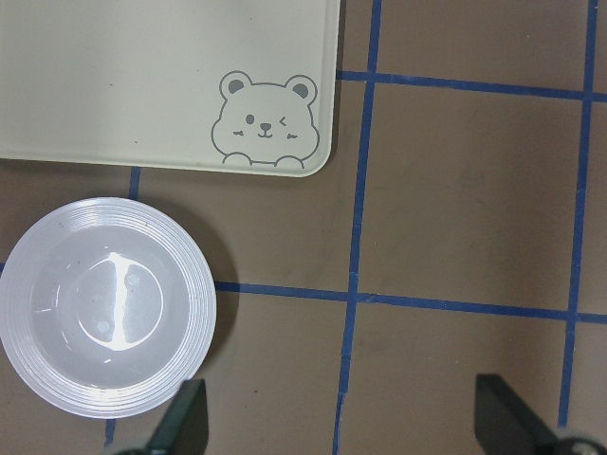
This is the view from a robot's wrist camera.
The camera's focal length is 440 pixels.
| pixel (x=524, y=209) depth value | 48 cm. |
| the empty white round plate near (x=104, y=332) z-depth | 47 cm. |
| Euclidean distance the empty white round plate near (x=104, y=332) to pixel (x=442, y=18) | 50 cm. |
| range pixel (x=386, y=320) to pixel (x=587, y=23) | 40 cm. |
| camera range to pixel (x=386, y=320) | 48 cm. |
